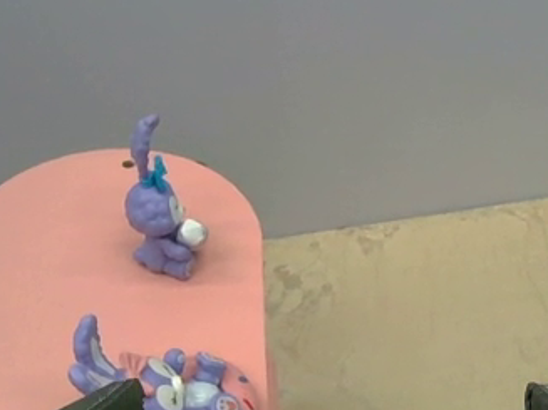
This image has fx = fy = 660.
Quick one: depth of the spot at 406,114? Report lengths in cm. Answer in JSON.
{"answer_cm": 81.6}
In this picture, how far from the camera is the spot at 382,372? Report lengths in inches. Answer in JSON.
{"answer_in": 29.4}
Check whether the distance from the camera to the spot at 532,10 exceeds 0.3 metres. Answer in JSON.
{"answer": true}
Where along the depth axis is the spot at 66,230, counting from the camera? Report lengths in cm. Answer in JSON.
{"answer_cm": 42.1}
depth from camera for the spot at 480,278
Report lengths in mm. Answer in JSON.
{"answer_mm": 846}
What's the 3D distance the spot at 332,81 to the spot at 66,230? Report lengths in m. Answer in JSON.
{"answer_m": 0.431}
